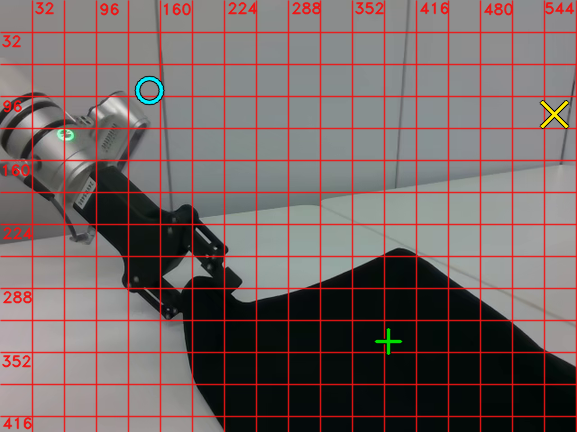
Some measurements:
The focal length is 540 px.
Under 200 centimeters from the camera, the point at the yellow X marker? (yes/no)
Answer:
Yes.
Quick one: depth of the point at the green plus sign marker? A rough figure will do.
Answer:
Roughly 44 centimeters.
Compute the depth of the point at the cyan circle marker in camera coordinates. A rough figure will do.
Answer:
Roughly 78 centimeters.
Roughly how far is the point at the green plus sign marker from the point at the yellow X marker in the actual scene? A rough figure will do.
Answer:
Roughly 84 centimeters.
